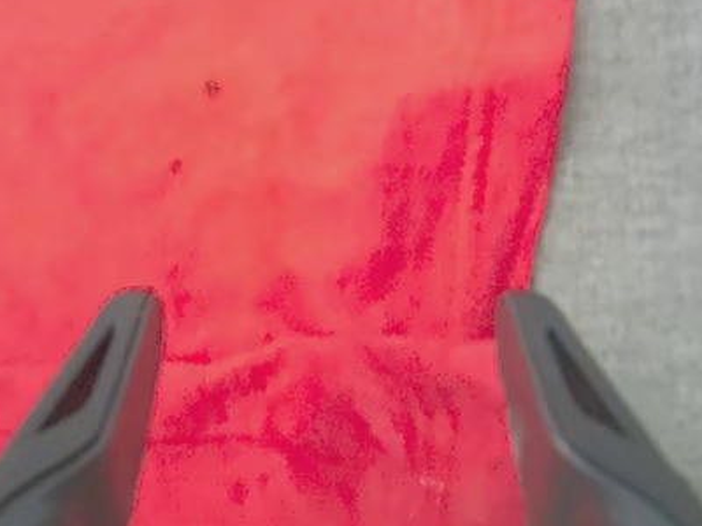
does the spot at (x=86, y=376) exceed 5 centimetres in distance from the camera
Return JSON.

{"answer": true}

What's the depth to the spot at (x=176, y=56) in centimeters? Return JSON.

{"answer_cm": 19.3}

Give me the depth of the spot at (x=436, y=430). In centimeters, please. Return JSON.

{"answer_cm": 14.6}

Find the depth of the spot at (x=472, y=369). In centimeters, please. Return JSON.

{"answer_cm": 14.7}

Let me know how far beyond the spot at (x=72, y=393) the spot at (x=585, y=325) sits along the viewing direction. In centimeters, please. Return JSON.

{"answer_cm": 6.4}

What's the camera's distance to the spot at (x=657, y=160) in centimeters? Return JSON.

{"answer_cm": 16.2}

Estimate the distance that separates the spot at (x=176, y=56) and the spot at (x=72, y=393). In centimeters, please. Return JSON.

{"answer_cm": 12.1}

